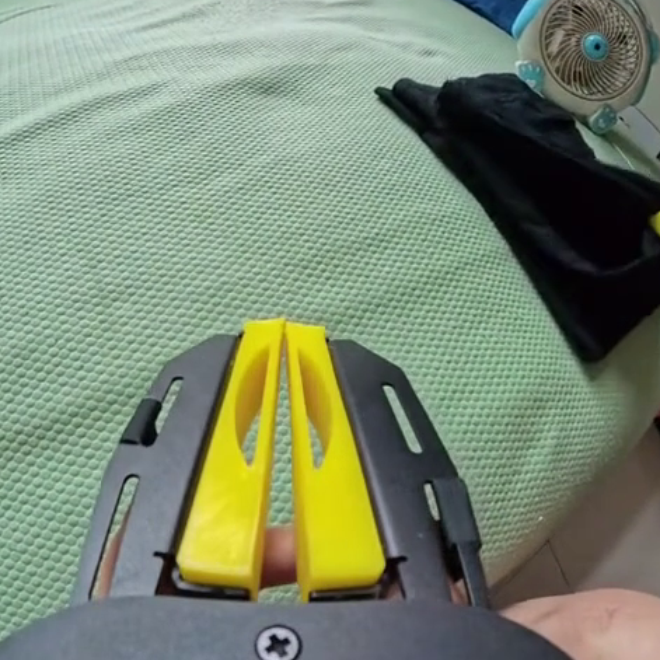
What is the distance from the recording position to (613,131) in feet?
2.29

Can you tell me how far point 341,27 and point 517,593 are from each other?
124.8 centimetres

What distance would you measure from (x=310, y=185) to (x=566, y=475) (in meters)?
0.36

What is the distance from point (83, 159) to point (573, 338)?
0.51 meters

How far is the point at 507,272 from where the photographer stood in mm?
390

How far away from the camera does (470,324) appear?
348 millimetres

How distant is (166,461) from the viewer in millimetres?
75

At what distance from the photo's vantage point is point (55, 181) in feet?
0.96

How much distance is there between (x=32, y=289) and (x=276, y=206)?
21.9cm

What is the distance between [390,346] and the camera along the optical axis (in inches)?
12.43

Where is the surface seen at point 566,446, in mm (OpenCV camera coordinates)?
(222, 104, 324)

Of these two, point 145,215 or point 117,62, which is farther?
point 117,62

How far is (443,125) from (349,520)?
0.47 metres

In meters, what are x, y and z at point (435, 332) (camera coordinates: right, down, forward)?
(0.090, 0.002, 0.334)

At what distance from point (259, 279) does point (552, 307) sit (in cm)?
29.9

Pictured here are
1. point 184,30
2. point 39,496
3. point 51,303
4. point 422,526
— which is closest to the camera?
point 422,526

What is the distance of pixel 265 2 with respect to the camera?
1.979ft

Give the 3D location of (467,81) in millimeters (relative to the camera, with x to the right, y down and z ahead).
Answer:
(199, -347, 484)

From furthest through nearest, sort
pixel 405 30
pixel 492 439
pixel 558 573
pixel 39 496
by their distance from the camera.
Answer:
pixel 558 573, pixel 405 30, pixel 492 439, pixel 39 496

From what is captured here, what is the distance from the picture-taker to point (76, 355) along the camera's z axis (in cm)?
24.2

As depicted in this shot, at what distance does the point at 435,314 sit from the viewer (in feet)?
1.12

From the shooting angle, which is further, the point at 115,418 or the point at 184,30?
the point at 184,30

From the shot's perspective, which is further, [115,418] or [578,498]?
[578,498]
